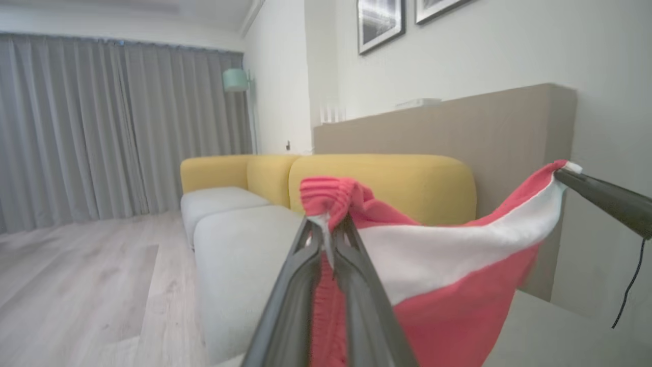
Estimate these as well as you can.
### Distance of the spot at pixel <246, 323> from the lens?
58.7 cm.

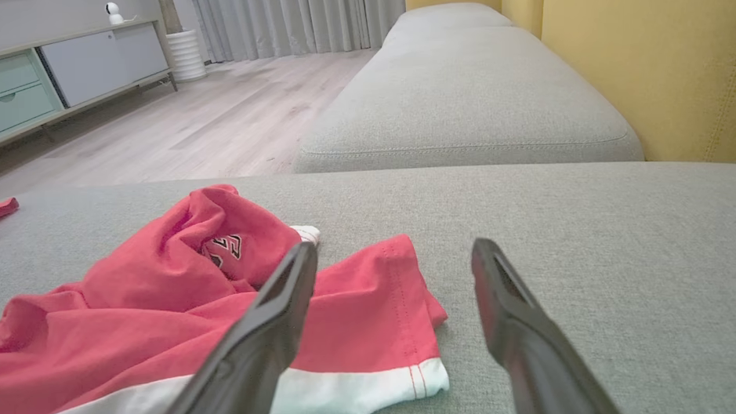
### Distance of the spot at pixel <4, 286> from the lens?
32.8 cm.

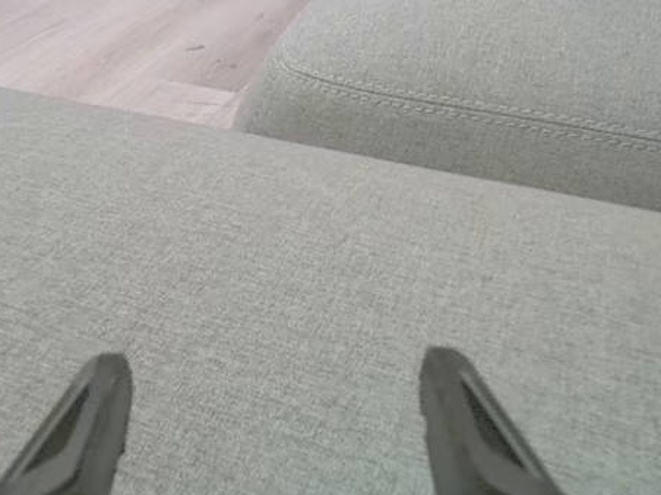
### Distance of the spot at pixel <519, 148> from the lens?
41.6 cm.

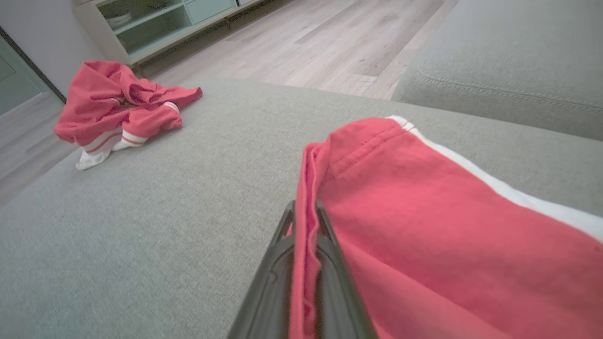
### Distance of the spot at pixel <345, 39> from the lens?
142.5 cm.

